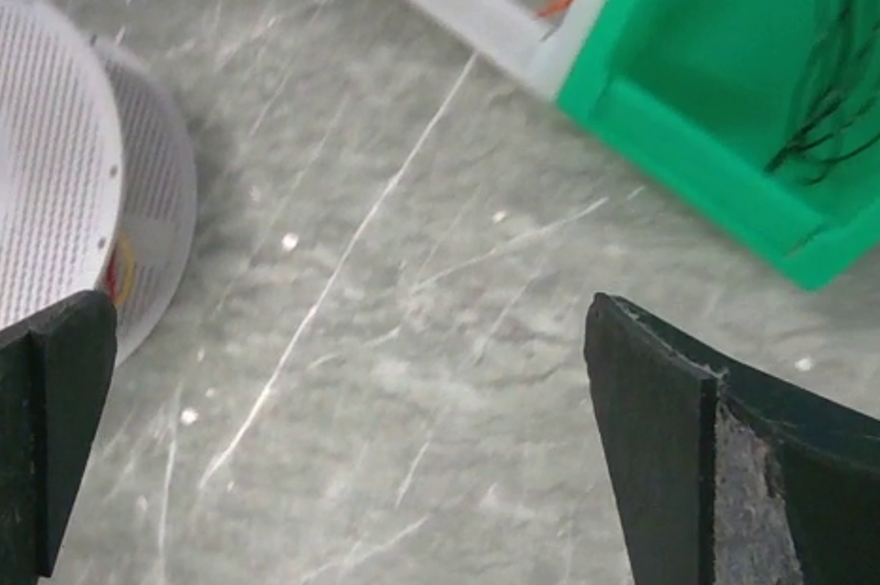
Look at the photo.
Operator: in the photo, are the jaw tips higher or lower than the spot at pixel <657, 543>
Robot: higher
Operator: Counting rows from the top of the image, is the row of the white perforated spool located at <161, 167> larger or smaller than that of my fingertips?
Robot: smaller
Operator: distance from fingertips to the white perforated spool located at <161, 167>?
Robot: roughly 28.3 centimeters
